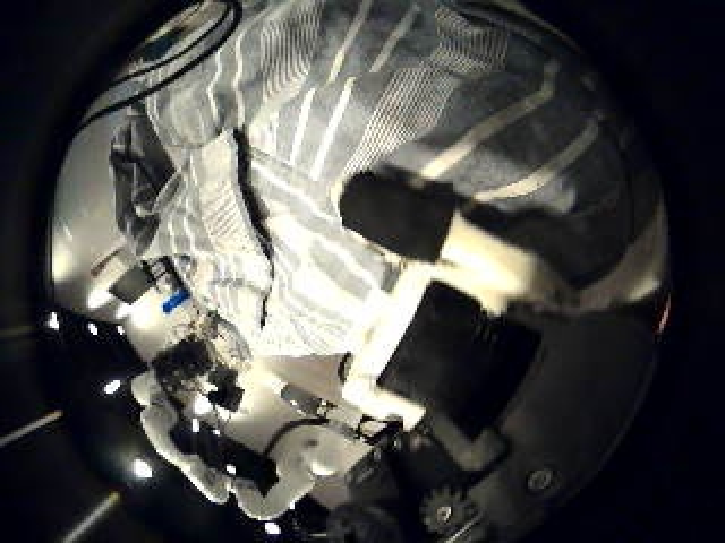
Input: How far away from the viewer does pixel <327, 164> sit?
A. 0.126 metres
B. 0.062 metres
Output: B
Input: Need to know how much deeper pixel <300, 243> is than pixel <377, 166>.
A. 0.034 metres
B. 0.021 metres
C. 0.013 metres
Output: A
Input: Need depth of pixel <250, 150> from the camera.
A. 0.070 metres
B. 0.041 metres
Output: A
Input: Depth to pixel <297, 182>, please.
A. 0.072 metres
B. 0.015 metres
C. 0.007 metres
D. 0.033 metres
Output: A
